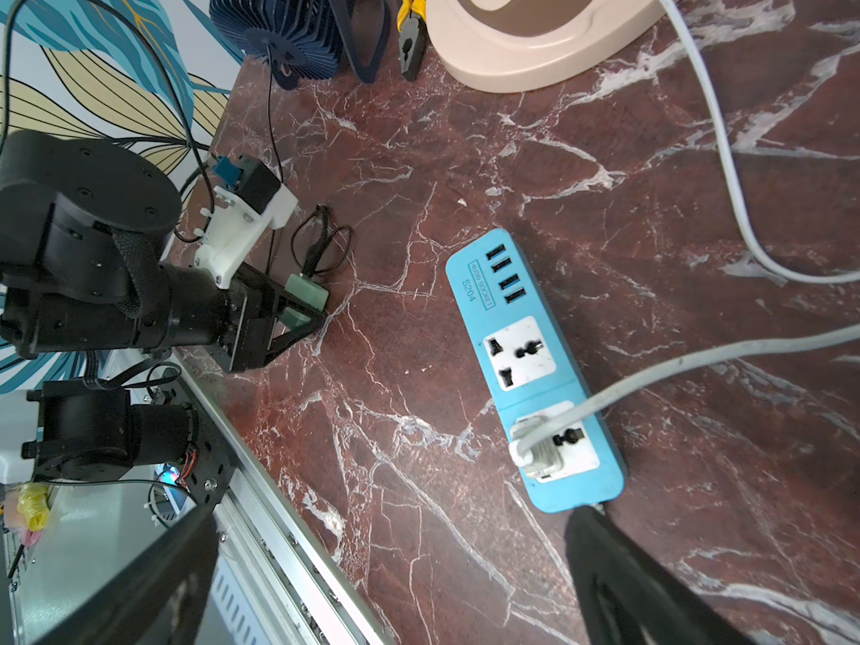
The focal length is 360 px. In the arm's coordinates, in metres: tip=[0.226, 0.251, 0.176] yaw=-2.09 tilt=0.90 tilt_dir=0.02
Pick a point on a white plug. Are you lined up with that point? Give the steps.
White plug: at (536, 452)
Where the gripper would land if lowered vertically: (522, 474)
Gap right in the image ≈ 0.009 m
Gap up in the image ≈ 0.011 m
Image right, in the arm's axes = (cos(yaw), sin(yaw)) = (cos(-2.09), sin(-2.09)) = (-0.496, -0.868)
Image up, in the arm's axes = (-sin(yaw), cos(yaw)) = (0.868, -0.496)
Move = gap right · image right + gap up · image up = 0.009 · (-0.496, -0.868) + 0.011 · (0.868, -0.496) = (0.005, -0.013) m
Target = tip + move = (0.226, 0.251) + (0.005, -0.013) = (0.231, 0.238) m
Distance to move = √(0.005² + (-0.013)²) = 0.014 m
Lined up (within 0.02 m)? 0.014 < 0.02, so yes
